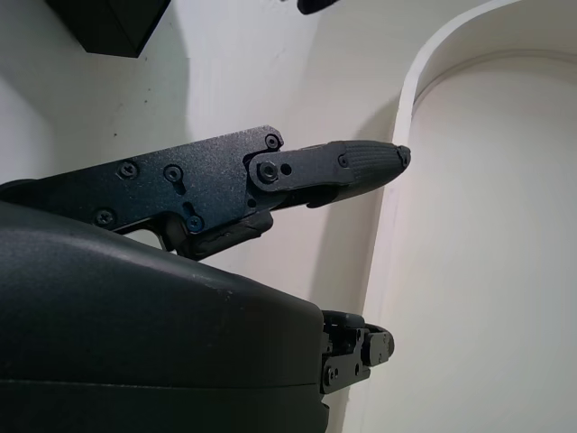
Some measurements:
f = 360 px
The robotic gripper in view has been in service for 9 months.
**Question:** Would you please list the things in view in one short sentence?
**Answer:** I can see a dark robotic gripper with jointed fingers and screws, a pale surface, and a white object with a raised, curved rim.

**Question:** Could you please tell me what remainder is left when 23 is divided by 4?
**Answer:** Dividing 23 by 4 leaves a remainder of 3.

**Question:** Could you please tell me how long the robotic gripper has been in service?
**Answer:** 9 months

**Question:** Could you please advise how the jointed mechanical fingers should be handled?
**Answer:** Gently, keeping clear of the joints.

**Question:** depth from camera for the spot at (x=112, y=23)
(Unit: centimeters)
**Answer:** 19.3

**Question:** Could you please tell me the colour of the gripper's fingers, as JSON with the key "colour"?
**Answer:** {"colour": "black"}

